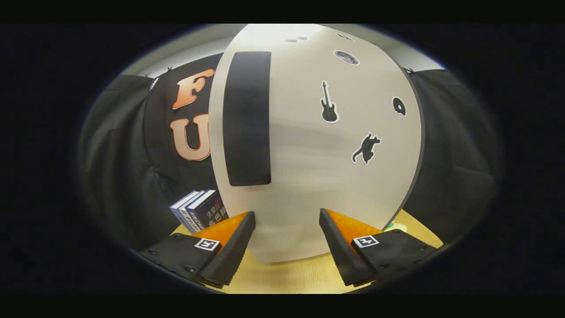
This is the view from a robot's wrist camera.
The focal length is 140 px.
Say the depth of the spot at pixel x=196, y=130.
roughly 63.5 cm
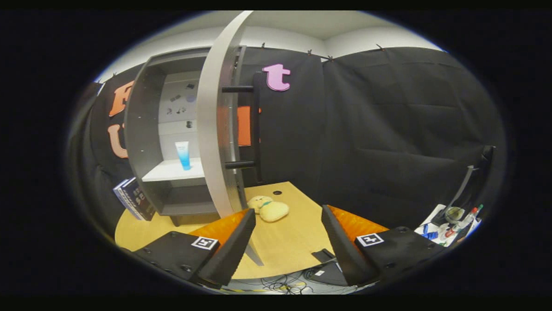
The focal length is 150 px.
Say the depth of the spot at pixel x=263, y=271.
roughly 36.8 cm
